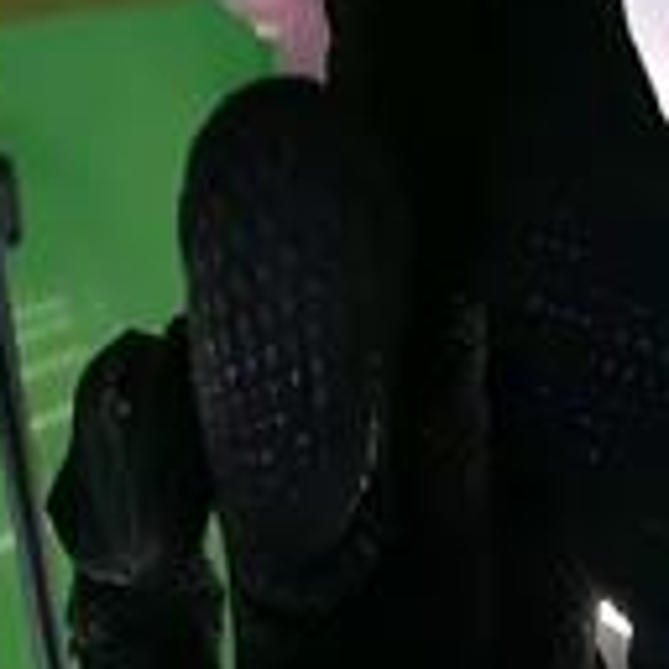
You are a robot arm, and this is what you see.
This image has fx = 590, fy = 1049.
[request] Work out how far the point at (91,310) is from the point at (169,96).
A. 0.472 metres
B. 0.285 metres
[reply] B. 0.285 metres
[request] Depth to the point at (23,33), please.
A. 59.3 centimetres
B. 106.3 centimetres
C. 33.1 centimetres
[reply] B. 106.3 centimetres
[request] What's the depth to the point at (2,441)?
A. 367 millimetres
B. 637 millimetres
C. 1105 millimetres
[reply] A. 367 millimetres
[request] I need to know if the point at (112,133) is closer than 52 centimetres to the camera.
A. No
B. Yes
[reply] A. No
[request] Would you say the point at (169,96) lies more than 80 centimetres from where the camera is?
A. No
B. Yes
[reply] B. Yes
